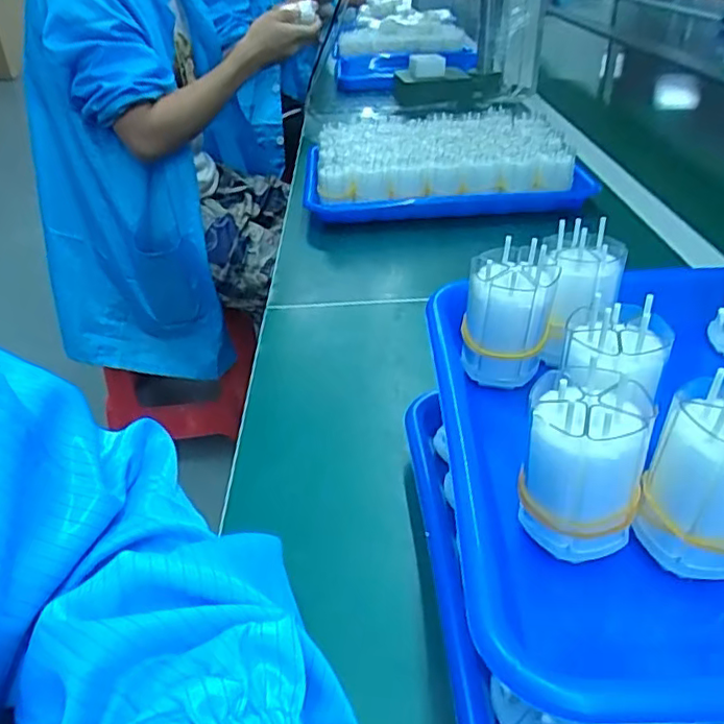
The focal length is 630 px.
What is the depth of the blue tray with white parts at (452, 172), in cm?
76.7
